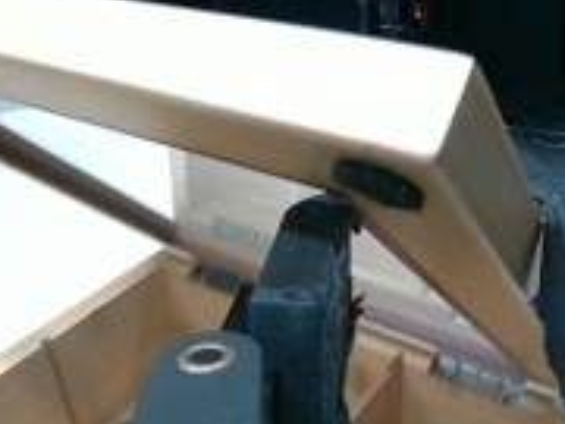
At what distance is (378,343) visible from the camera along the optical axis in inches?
11.37

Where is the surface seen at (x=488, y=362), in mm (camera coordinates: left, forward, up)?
(-82, 265, -60)

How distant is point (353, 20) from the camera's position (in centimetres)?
175.3

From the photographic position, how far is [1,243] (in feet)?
1.742

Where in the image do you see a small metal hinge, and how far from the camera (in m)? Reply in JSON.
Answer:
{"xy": [472, 375], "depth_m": 0.267}

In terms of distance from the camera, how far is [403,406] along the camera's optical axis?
29.4 cm

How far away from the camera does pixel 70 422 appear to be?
13.07 inches

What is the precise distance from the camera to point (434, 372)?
10.81 inches

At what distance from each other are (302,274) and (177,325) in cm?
30.1

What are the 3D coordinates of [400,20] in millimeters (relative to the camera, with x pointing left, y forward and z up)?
(-366, 2070, 592)

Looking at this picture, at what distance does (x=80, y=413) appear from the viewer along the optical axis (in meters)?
0.335

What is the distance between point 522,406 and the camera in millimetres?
250

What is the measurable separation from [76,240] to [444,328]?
337 mm
